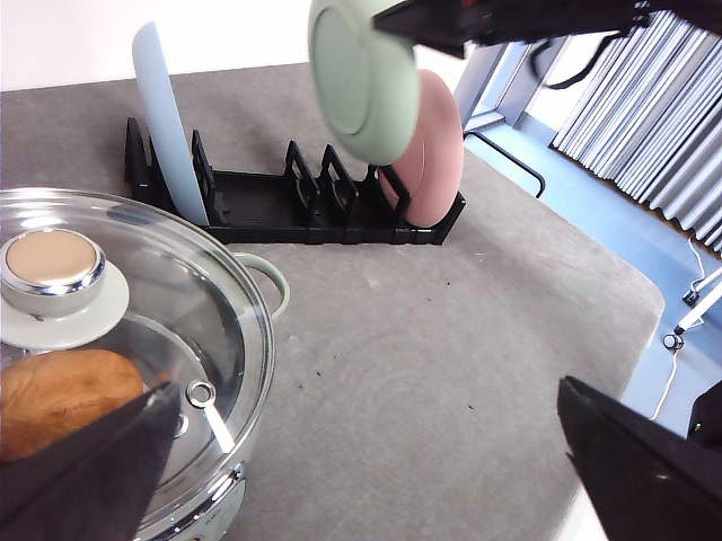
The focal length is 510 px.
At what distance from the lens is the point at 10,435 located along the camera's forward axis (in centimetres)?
29.0

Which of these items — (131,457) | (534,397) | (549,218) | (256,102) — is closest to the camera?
(131,457)

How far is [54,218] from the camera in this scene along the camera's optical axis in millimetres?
357

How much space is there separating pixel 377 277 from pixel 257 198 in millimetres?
185

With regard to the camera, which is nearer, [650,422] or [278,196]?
[650,422]

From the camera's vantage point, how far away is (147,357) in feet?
1.334

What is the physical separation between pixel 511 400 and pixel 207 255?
0.366 meters

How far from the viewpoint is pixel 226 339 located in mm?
372

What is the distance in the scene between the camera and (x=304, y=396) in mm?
478

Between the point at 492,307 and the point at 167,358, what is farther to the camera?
the point at 492,307

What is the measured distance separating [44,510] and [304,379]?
0.421 metres

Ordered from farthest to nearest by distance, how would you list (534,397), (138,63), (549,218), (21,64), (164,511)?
1. (549,218)
2. (21,64)
3. (534,397)
4. (138,63)
5. (164,511)

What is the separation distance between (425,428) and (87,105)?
1.961 feet

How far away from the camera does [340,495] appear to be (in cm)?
42.3

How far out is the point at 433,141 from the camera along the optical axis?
1.939ft

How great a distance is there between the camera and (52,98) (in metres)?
0.664

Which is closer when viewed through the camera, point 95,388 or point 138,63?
point 95,388

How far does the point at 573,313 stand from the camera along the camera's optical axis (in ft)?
2.410

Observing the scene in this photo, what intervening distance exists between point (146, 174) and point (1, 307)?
29.2cm

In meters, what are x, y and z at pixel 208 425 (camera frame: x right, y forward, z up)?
(-0.097, 0.297, -0.090)

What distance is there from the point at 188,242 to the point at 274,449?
186mm

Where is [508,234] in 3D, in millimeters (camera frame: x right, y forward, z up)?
(216, 834, 56)

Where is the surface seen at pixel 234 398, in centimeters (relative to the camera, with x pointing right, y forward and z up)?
(-8.7, 31.4, -7.9)
